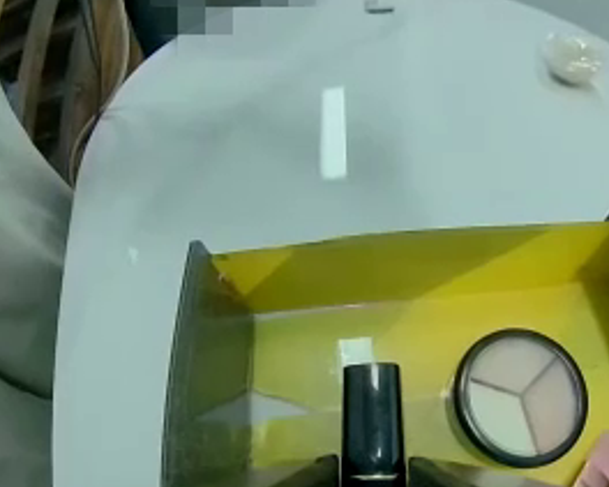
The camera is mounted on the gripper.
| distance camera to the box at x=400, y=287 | 5 inches |
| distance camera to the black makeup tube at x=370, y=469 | 4 inches |
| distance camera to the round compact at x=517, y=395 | 4 inches |
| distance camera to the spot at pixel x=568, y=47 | 9 inches |
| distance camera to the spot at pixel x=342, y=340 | 6 inches |
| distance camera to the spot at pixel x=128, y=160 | 10 inches |
